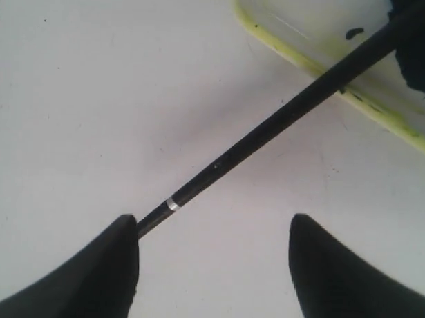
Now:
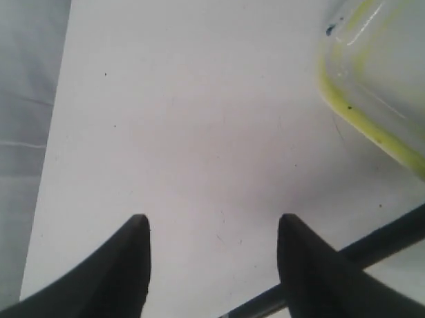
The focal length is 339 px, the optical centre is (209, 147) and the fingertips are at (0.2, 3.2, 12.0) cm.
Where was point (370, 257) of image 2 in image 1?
[269, 134]
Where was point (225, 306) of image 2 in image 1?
[170, 192]
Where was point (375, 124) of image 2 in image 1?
[274, 36]
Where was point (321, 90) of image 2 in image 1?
[235, 13]
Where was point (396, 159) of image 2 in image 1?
[288, 60]
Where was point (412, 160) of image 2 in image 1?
[299, 58]
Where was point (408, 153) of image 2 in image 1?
[296, 54]
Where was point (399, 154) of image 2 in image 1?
[289, 56]
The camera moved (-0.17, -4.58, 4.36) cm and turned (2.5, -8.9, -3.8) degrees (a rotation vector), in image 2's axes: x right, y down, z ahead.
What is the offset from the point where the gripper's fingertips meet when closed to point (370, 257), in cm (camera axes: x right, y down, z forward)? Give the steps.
Match in image 1: (269, 134)
Lens distortion: small
Without the rotation = (269, 134) rotated by (-2.5, 8.9, 3.8) degrees = (326, 155)
Disparity in y = 155 − 257 = -102 px
Pixels from centre = 155 − 147 = 8 px
Depth = (focal length × move down − pixels from centre × move ahead) / disparity = (339 × (-4.58) − 8 × 4.36) / (-102) = (-1552.62 − 34.88) / (-102) = -1587.5 / (-102) = 15.6 cm
Right of the camera = (x − centre x) × depth / focal length = (370 − 209) × 15.6 / 339 = 7.4 cm
Down from the camera = (y − centre y) × depth / focal length = (257 − 147) × 15.6 / 339 = 5.1 cm
Offset = (right, down, depth) − fingertips = (7.4, 5.1, 15.6) − (0.2, 3.2, 12.0) = (7.2, 1.9, 3.6) cm
Between the fingers? no
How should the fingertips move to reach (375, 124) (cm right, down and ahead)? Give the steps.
Match in image 1: (274, 36)
Lens distortion: small
Without the rotation = (274, 36) rotated by (-2.5, 8.9, 3.8) degrees = (337, 54)
Disparity in y = 54 − 124 = -70 px
Pixels from centre = 54 − 147 = -93 px
Depth = (focal length × move down − pixels from centre × move ahead) / disparity = (339 × (-4.58) − (-93) × 4.36) / (-70) = (-1552.62 − (-405.48)) / (-70) = -1147.14 / (-70) = 16.4 cm
Right of the camera = (x − centre x) × depth / focal length = (375 − 209) × 16.4 / 339 = 8.0 cm
Down from the camera = (y − centre y) × depth / focal length = (124 − 147) × 16.4 / 339 = -1.1 cm
Offset = (right, down, depth) − fingertips = (8.0, -1.1, 16.4) − (0.2, 3.2, 12.0) = (7.8, -4.3, 4.4) cm
Between the fingers? no
